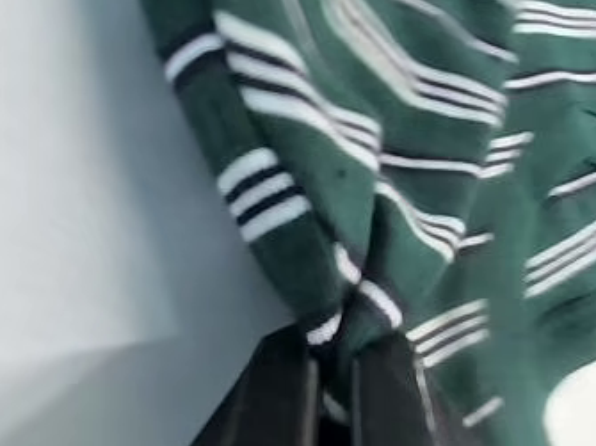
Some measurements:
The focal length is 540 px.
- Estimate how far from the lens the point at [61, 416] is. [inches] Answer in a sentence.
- From where the picture was taken, the point at [61, 416] is about 3.1 inches away.
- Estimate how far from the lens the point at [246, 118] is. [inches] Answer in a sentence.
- From where the picture was taken, the point at [246, 118] is about 3.4 inches away.
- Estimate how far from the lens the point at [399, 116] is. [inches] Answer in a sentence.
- From where the picture was taken, the point at [399, 116] is about 4.6 inches away.
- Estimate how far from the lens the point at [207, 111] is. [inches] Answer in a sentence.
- From where the picture was taken, the point at [207, 111] is about 3.5 inches away.
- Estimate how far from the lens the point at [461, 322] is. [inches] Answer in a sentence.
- From where the picture was taken, the point at [461, 322] is about 4.8 inches away.
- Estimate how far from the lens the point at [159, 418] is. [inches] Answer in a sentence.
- From where the picture was taken, the point at [159, 418] is about 3.4 inches away.
